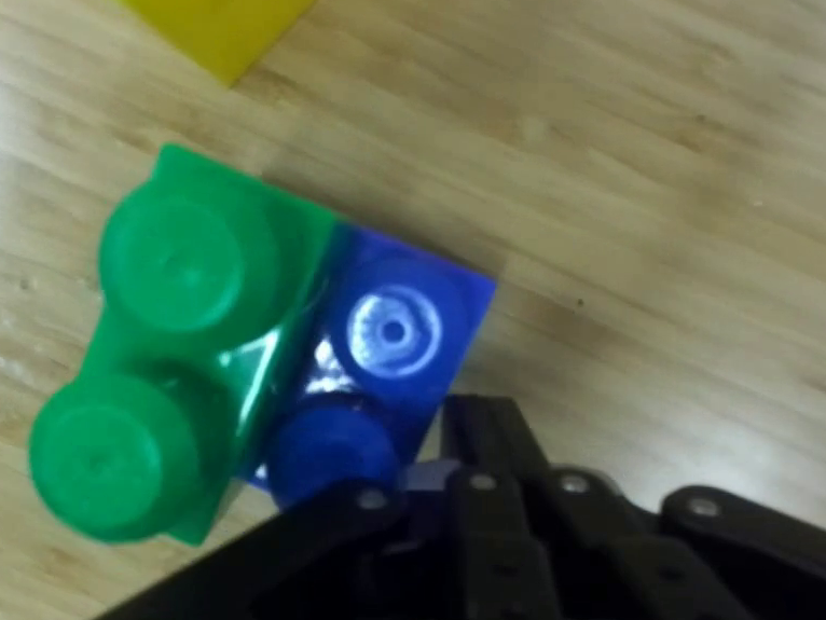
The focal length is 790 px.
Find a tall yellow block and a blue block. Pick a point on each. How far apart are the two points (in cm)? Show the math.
Tall yellow block: pixel (221, 7), depth ~ 15.9 cm
Blue block: pixel (403, 305), depth ~ 14.7 cm
Offset across the image ~ 7.1 cm
Depth offset = 15.9 - 14.7 = 1.2 cm
Straight-line distance = sqrt(offset across the image**2 + depth offset**2) = sqrt(7.1**2 + 1.2**2) = 7.2 cm
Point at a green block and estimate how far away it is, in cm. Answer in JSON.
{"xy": [216, 244], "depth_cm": 11.9}
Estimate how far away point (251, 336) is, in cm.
13.3
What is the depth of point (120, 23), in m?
0.202
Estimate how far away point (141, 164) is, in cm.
20.7
